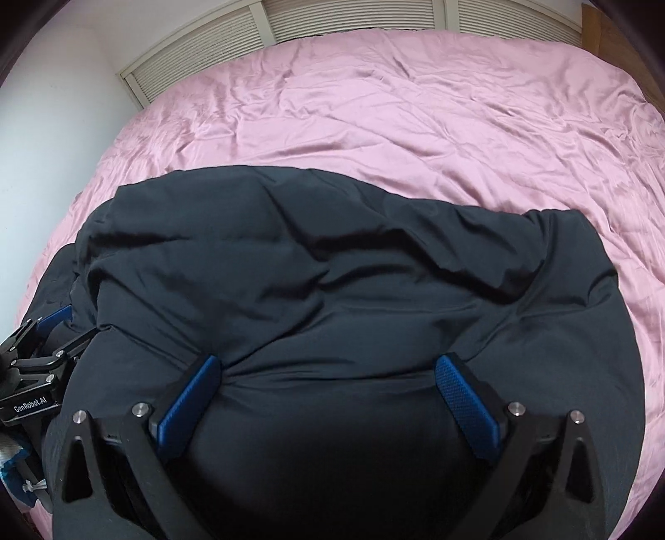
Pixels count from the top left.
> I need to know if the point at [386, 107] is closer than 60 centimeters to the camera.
yep
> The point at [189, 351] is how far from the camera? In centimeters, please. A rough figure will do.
12 centimeters
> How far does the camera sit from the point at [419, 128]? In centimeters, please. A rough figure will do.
24 centimeters
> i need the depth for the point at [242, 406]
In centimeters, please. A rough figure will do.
10 centimeters
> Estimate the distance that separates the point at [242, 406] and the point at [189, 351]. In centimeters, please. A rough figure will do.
5 centimeters
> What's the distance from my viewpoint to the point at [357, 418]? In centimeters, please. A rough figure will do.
10 centimeters
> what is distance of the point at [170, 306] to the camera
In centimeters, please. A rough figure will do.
13 centimeters
